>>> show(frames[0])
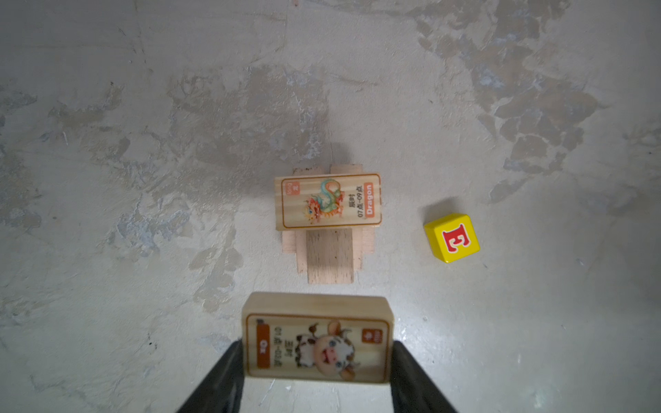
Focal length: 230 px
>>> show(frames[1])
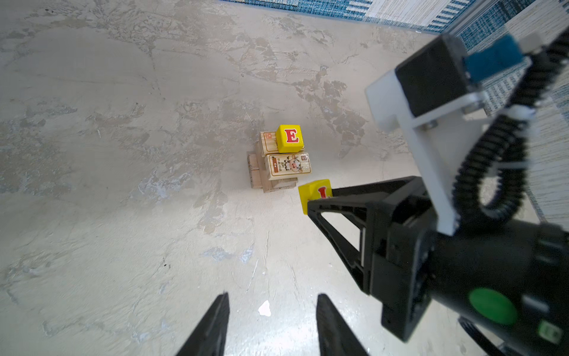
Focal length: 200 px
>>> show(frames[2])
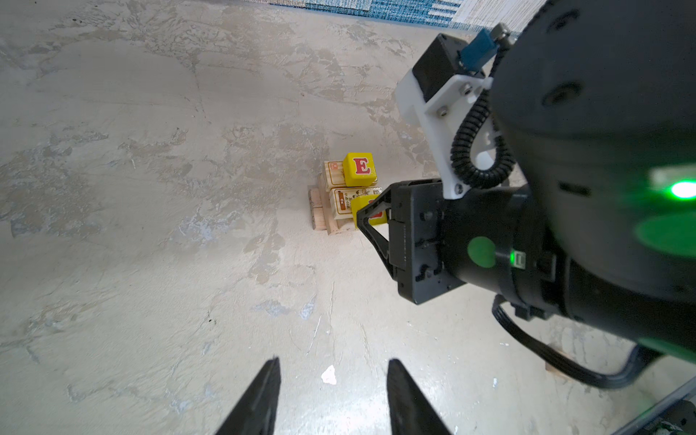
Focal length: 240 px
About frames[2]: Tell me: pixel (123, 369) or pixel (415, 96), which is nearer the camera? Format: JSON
{"estimate": "pixel (415, 96)"}
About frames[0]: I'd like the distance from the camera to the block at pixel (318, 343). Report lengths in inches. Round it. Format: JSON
{"estimate_in": 4}
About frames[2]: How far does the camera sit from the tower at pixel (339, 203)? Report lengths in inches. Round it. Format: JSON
{"estimate_in": 10}
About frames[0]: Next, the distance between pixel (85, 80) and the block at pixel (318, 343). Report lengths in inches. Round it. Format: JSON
{"estimate_in": 11}
